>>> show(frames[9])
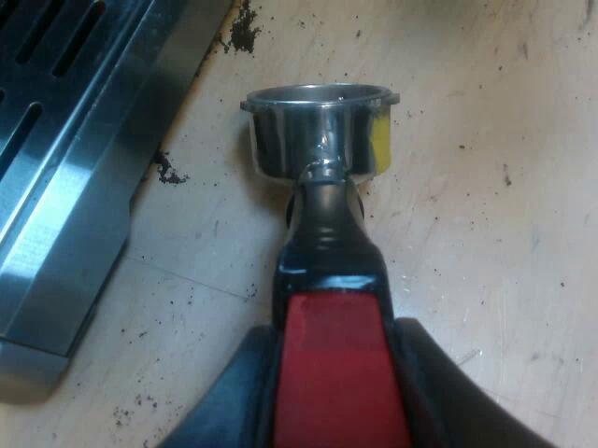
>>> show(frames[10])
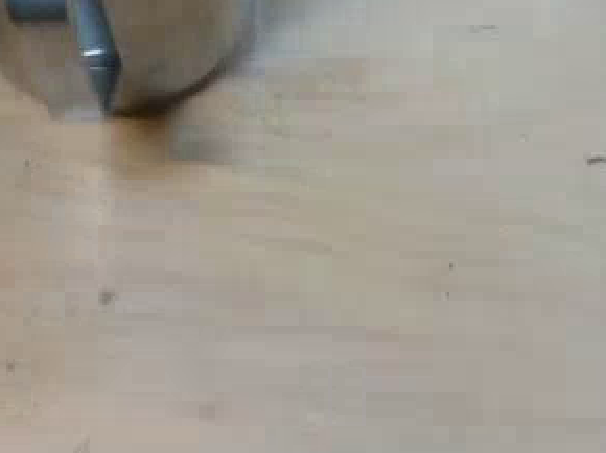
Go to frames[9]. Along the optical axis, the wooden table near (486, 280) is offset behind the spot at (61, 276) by 51 millimetres.
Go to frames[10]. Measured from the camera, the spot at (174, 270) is 315 millimetres away.
